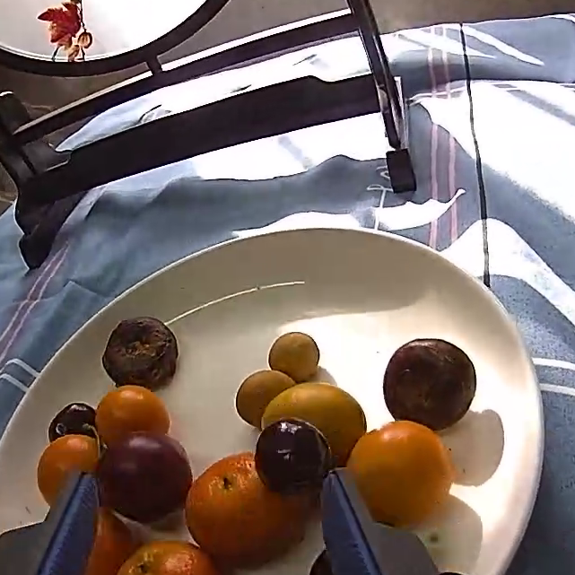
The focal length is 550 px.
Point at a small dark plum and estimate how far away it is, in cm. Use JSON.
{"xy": [291, 455], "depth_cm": 18.4}
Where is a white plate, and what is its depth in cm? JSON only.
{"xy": [505, 540], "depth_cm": 14.4}
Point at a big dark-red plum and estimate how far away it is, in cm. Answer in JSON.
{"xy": [146, 477], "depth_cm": 21.6}
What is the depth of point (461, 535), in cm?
16.4
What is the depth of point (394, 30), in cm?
90.5
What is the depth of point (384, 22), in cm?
90.5
